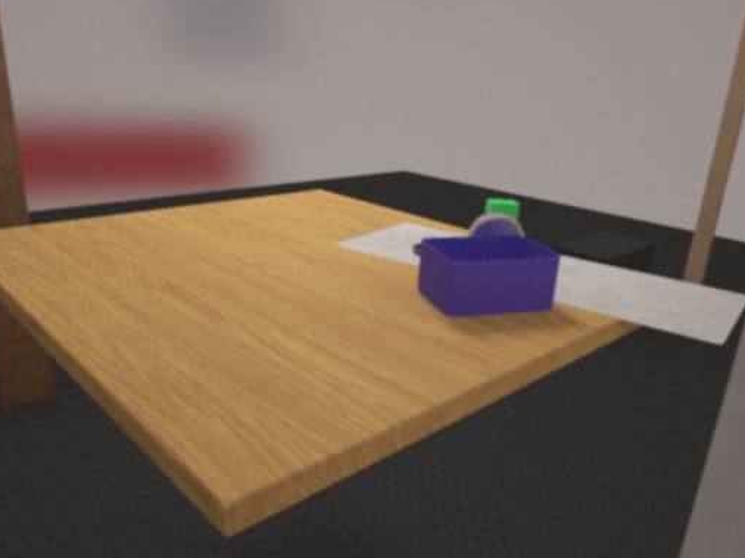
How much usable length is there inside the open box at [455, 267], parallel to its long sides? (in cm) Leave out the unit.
15.2
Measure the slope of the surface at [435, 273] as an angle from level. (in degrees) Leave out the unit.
90
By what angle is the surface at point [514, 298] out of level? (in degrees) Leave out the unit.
90
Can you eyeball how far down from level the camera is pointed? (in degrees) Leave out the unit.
19
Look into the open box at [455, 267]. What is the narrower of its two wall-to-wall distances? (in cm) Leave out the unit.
11.1
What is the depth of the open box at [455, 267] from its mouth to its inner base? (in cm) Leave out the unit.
6.9
